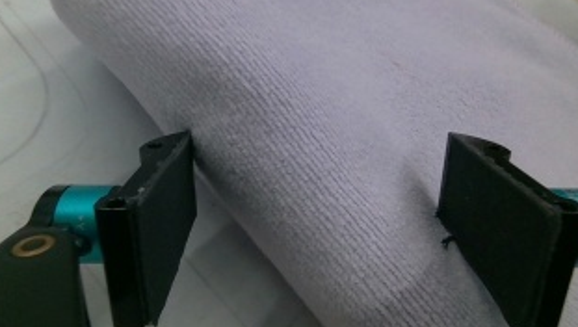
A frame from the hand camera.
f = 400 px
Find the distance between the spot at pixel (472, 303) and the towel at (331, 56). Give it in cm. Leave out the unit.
6.4

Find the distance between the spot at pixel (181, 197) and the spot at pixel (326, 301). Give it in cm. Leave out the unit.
3.6

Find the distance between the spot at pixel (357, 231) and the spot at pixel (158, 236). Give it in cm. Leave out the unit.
3.8

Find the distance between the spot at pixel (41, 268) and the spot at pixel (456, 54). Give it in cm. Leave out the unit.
14.3

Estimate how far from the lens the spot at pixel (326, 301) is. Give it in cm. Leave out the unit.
8.3

